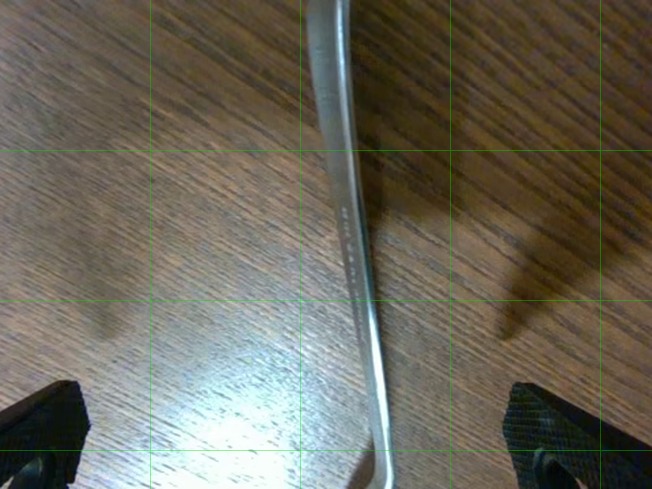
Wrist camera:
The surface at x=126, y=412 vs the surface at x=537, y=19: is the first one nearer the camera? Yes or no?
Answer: No.
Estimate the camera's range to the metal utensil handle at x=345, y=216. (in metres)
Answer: 0.098
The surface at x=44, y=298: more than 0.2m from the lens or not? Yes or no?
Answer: No.
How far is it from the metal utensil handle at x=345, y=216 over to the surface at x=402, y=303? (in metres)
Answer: 0.026
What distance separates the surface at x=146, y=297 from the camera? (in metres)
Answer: 0.102
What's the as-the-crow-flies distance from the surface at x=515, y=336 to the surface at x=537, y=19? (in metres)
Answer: 0.070
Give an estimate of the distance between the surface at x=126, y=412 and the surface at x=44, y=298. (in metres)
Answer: 0.037
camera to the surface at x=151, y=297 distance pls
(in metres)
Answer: 0.102
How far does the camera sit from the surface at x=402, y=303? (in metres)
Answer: 0.106
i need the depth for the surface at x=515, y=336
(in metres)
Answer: 0.111
